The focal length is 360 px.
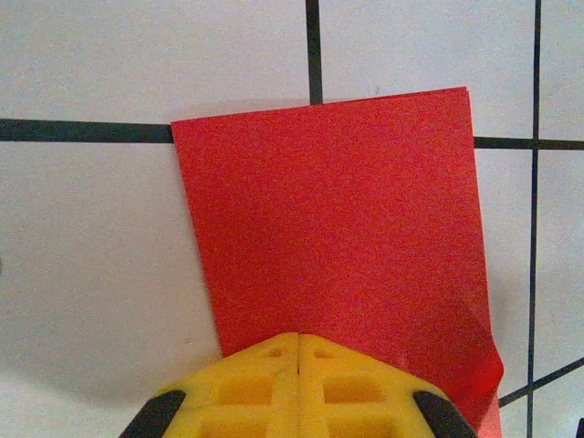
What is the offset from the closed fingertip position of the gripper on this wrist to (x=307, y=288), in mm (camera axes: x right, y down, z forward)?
(3, -17, 0)

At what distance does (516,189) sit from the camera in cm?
13.5

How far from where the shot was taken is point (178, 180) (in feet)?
0.26

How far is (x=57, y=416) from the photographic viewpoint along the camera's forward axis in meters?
0.07

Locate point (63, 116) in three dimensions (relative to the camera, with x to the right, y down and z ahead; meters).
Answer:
(-0.043, -0.020, 0.068)

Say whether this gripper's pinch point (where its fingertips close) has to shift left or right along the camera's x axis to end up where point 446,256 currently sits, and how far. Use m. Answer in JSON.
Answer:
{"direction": "right", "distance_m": 0.050}

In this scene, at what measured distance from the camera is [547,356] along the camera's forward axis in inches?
6.04

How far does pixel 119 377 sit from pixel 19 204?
0.131 feet

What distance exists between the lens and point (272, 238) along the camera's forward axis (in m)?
0.09

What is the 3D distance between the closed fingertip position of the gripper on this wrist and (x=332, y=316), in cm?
1.4

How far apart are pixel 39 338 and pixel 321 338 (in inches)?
2.35

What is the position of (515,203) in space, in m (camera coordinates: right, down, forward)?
(0.085, -0.007, 0.136)

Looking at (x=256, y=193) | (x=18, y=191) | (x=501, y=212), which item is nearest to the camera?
(x=18, y=191)

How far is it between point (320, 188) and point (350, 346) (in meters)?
0.05

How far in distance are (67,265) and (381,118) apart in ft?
0.28

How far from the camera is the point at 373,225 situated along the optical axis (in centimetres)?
10.3

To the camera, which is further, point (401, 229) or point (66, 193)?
point (401, 229)

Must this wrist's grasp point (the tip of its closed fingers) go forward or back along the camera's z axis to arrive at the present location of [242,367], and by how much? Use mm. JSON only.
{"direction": "back", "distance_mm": 21}

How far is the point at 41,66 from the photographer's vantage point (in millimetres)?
66

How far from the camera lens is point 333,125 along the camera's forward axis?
0.311 feet

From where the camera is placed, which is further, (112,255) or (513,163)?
(513,163)

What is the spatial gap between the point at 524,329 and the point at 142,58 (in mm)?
163

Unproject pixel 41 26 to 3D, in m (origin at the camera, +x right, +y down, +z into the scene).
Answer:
(-0.046, -0.036, 0.066)

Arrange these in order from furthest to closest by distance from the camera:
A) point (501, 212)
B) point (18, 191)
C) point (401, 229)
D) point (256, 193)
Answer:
1. point (501, 212)
2. point (401, 229)
3. point (256, 193)
4. point (18, 191)

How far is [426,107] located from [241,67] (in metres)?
0.06

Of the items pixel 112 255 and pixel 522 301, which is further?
pixel 522 301

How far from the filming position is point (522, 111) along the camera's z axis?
134 millimetres
